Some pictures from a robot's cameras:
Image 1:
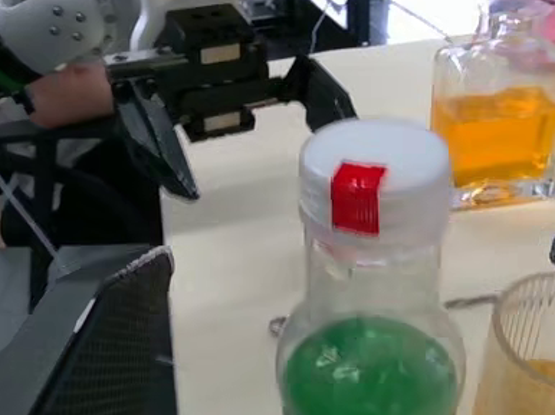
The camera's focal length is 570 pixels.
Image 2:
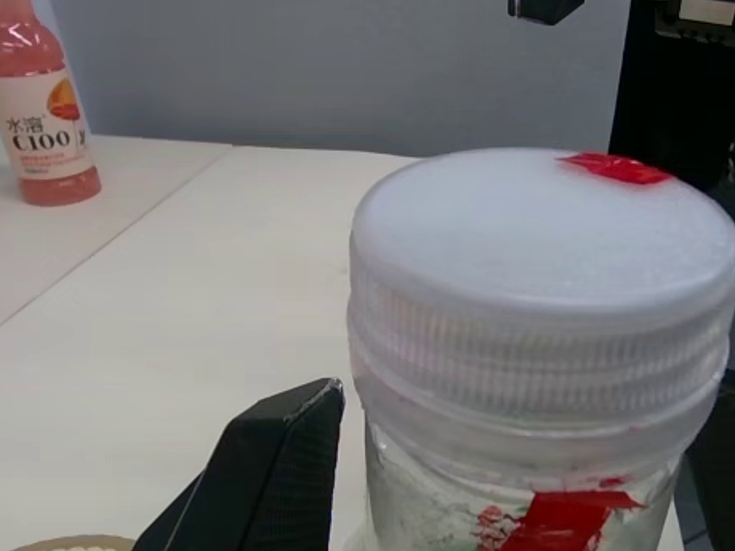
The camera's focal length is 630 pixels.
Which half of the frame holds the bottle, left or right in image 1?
right
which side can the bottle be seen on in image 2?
left
